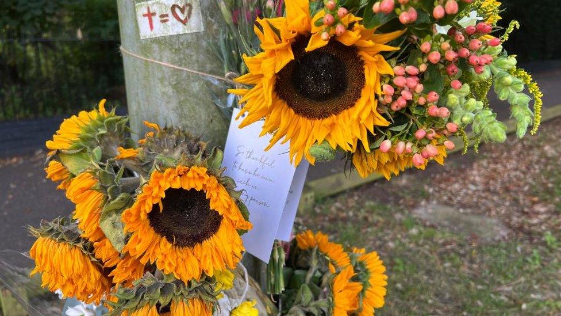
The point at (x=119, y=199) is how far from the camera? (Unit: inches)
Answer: The camera sees the point at (x=119, y=199) at a depth of 29.0 inches.
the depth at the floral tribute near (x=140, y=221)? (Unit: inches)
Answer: The distance between the lens and the floral tribute near (x=140, y=221) is 28.4 inches.
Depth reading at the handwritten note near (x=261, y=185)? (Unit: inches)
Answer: The distance from the camera to the handwritten note near (x=261, y=185) is 33.1 inches.
